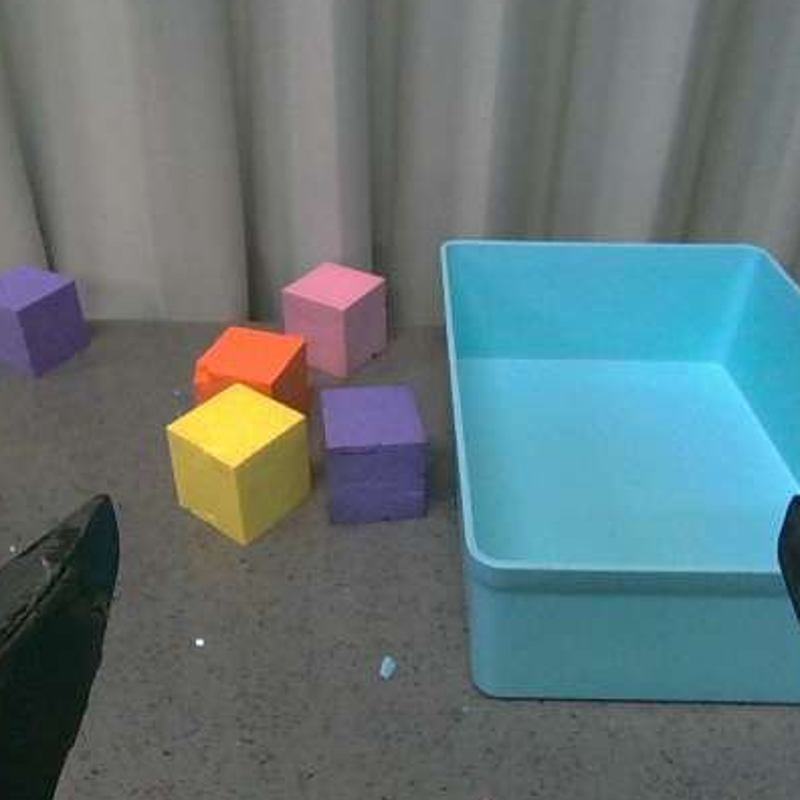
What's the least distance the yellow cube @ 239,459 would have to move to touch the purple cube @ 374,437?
1 centimeter
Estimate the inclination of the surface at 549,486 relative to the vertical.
89 degrees
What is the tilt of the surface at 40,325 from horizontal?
89 degrees
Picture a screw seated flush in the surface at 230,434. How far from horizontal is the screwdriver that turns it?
87 degrees
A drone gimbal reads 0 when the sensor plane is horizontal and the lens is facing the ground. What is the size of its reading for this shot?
56 degrees
